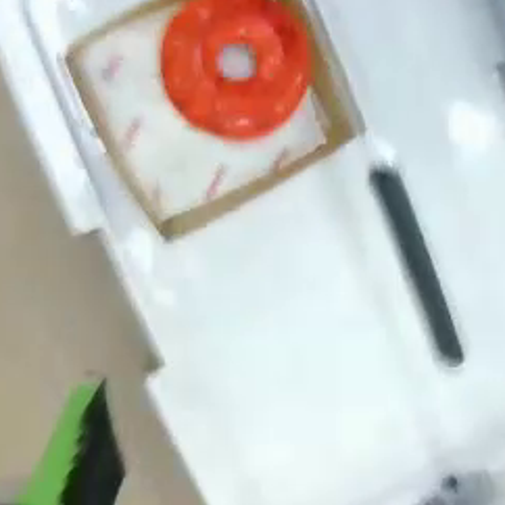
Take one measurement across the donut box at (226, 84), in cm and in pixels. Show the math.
Physical span ~ 14.5 cm
Endpoints: (107, 150), (322, 33)
Span in the image = sqrt((322 - 107)**2 + (150 - 33)**2) = 245 px
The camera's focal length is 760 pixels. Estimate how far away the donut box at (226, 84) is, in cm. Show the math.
Depth = focal length * physical span / span in the image = 760 * 14.5 / 245 = 45.0 cm
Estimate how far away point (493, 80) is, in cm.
50.5
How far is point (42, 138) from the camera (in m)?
0.42
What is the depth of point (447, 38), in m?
0.49
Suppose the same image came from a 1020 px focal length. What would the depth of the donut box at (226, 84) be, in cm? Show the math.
Depth = focal length * physical span / span in the image = 1020 * 14.5 / 245 = 60.4 cm
